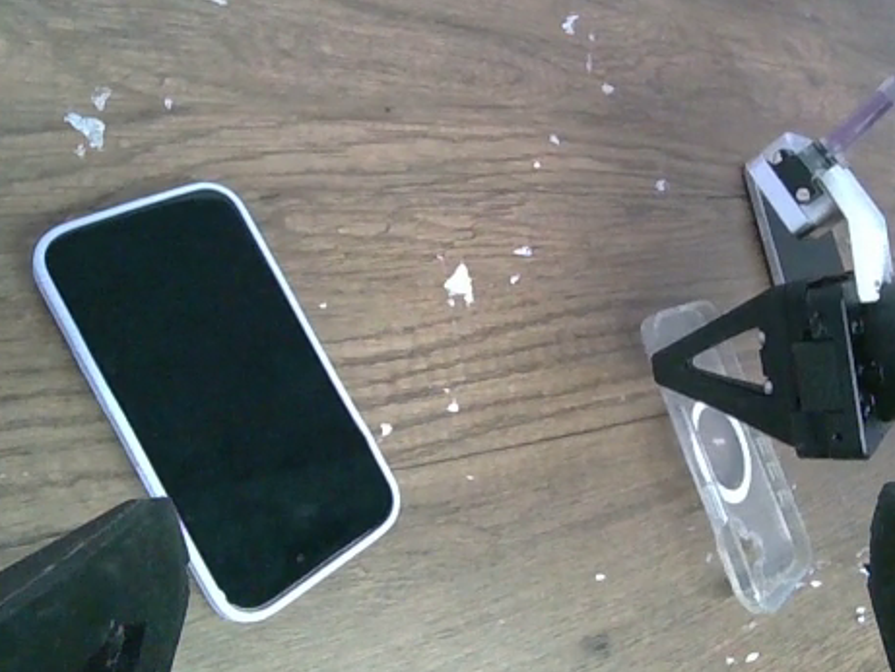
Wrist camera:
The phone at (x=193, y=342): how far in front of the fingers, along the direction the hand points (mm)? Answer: ~162 mm
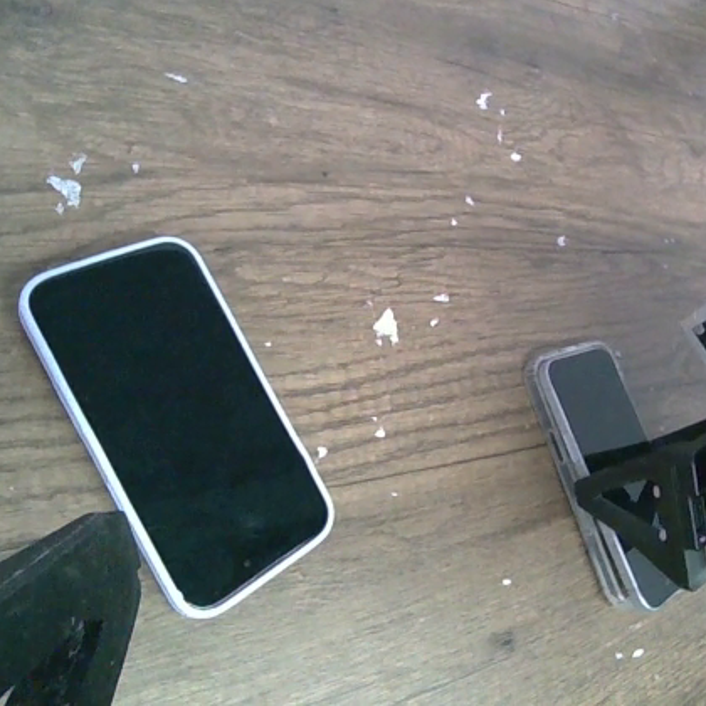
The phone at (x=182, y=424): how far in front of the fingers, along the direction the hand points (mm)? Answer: ~153 mm
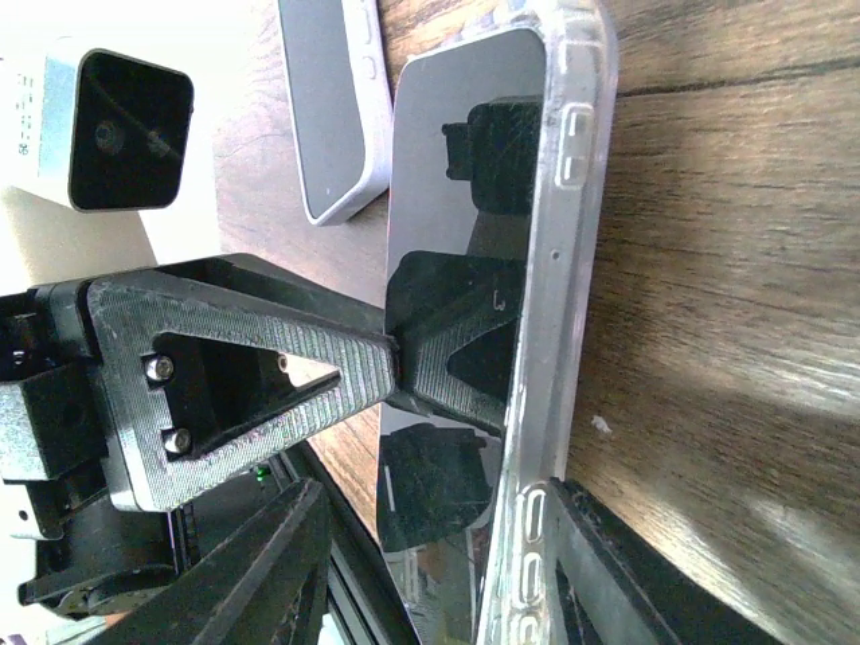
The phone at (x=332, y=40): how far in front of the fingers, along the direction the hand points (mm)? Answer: ~136 mm
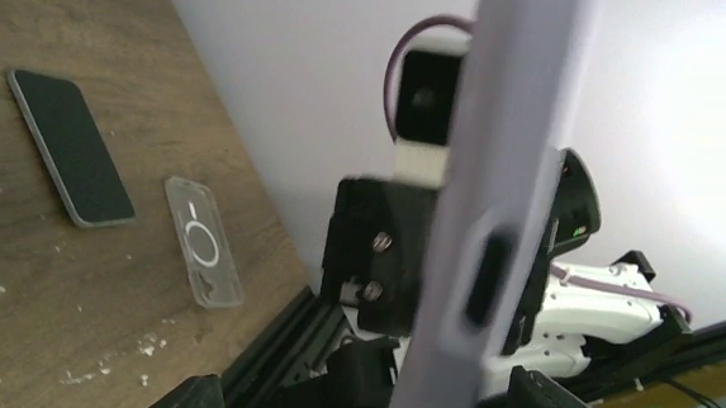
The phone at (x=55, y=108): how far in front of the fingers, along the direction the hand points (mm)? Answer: ~358 mm
